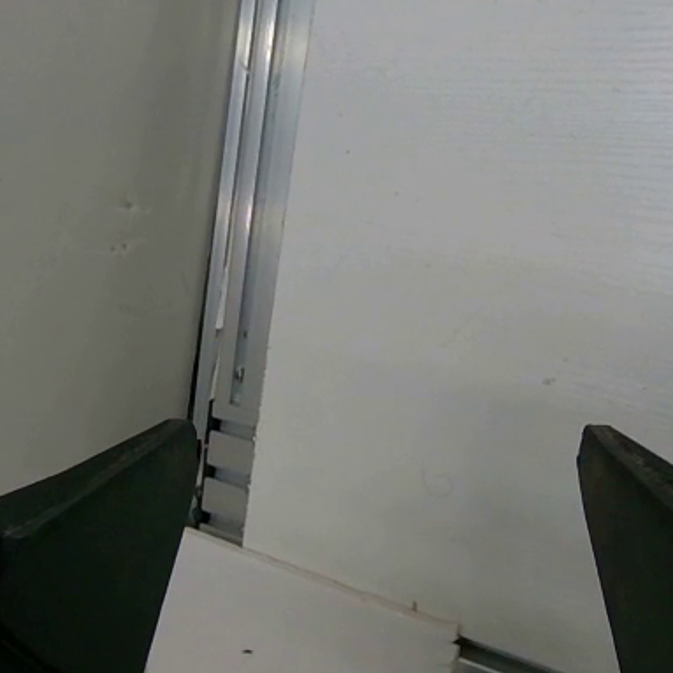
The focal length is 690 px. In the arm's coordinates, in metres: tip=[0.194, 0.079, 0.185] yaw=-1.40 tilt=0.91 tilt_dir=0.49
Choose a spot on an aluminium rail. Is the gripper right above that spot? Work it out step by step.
Aluminium rail: at (255, 197)
Spot straight below the gripper: (548, 385)
Offset right in the picture ~ -0.178 m
Offset up in the picture ~ 0.104 m
Picture right, in the arm's axes = (cos(yaw), sin(yaw)) = (cos(-1.40), sin(-1.40)) = (0.170, -0.985)
Picture up, in the arm's axes = (-sin(yaw), cos(yaw)) = (0.985, 0.170)
Move = offset right * picture right + offset up * picture up = -0.178 * (0.170, -0.985) + 0.104 * (0.985, 0.170) = (0.072, 0.193) m
Target = tip + move = (0.194, 0.079) + (0.072, 0.193) = (0.266, 0.272) m
Distance to move = sqrt(0.072**2 + 0.193**2) = 0.206 m
Lined up (within 0.02 m)? 0.206 >= 0.02, so no
